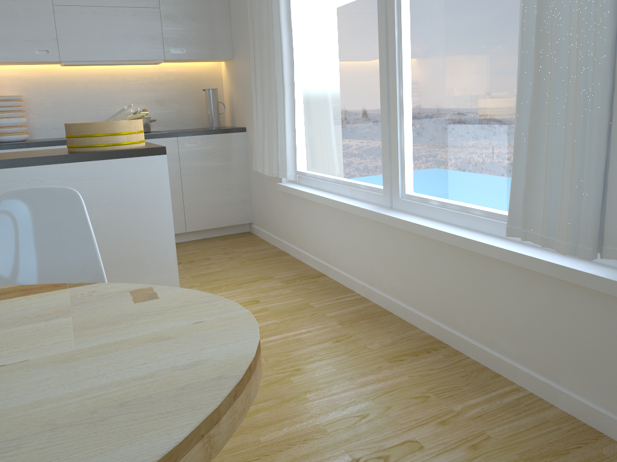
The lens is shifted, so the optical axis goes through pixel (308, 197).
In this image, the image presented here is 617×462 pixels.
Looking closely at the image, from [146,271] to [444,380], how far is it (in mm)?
1490

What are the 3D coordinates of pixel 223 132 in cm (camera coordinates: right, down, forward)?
(-72, -56, 456)

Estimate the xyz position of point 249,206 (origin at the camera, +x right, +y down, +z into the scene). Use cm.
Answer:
(-53, 8, 475)

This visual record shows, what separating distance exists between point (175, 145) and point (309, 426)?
302 cm

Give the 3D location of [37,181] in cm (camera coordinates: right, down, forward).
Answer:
(-121, -7, 239)

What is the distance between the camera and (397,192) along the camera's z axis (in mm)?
2768

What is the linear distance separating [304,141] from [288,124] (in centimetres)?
24

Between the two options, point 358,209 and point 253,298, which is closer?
point 358,209

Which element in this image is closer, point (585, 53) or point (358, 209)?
point (585, 53)

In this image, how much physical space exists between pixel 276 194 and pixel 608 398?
2.81m

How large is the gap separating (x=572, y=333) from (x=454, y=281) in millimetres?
595

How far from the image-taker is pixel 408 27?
2574 millimetres

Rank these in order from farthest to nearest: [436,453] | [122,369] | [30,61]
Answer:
[30,61] → [436,453] → [122,369]

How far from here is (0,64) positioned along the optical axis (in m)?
4.11

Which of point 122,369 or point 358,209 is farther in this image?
point 358,209

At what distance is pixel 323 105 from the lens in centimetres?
348

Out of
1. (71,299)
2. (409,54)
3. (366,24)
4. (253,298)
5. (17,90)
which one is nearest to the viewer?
(71,299)

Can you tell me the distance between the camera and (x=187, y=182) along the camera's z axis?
449 centimetres

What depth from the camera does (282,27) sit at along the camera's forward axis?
352cm

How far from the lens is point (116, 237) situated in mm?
2564

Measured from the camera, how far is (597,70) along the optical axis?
1495 mm

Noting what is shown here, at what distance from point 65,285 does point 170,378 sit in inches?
23.5

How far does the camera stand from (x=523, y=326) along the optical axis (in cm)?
202
